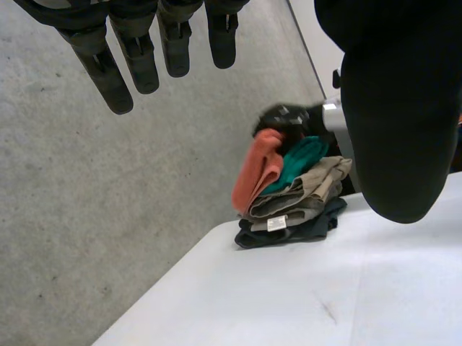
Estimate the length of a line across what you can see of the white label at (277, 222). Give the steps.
Actual span ≈ 4.1 cm
Endpoints: (267, 225), (285, 221)
Apparent span = √((285 − 267)² + (225 − 221)²) = 18 px
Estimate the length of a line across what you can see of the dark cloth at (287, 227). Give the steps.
Actual span ≈ 24.7 cm
Endpoints: (234, 240), (336, 216)
Apparent span = √((336 − 234)² + (240 − 216)²) = 105 px
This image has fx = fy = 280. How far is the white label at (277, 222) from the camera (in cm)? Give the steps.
Distance = focal length × actual span / apparent span = 280 × 4.1 / 18 = 63.8 cm
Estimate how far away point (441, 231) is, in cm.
45.5
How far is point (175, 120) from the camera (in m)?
1.000
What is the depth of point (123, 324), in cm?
63.1
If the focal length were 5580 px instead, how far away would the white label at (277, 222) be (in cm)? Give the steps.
Distance = focal length × actual span / apparent span = 5580 × 4.1 / 18 = 1271.0 cm
